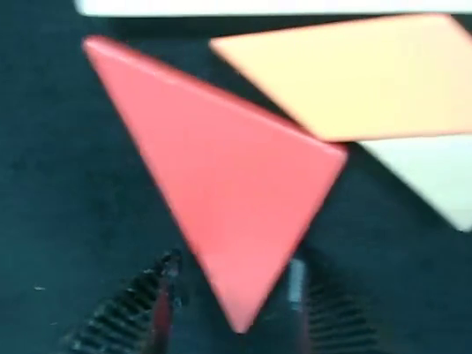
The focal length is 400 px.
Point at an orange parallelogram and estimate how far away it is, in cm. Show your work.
Position in the image: (376, 75)
Endpoints: (356, 20), (363, 138)
Size in pixels = sqrt((363 - 356)**2 + (138 - 20)**2) = 118 px
Actual size ~ 2.7 cm
Depth = focal length * actual size / size in pixels = 400 * 2.7 / 118 = 9.2 cm
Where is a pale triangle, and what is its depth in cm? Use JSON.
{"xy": [446, 176], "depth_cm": 10.1}
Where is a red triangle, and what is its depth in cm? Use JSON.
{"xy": [225, 194], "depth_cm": 11.3}
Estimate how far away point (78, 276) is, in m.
0.147
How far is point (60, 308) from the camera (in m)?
0.156
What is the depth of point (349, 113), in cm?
9.6
